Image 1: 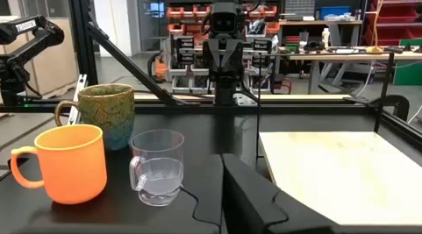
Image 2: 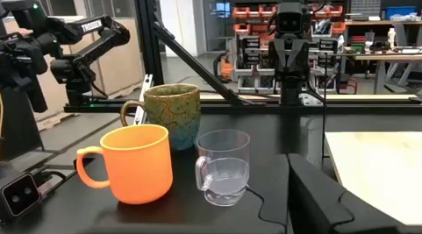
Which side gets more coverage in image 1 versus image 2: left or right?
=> Right.
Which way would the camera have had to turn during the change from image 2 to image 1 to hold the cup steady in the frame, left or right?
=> Left.
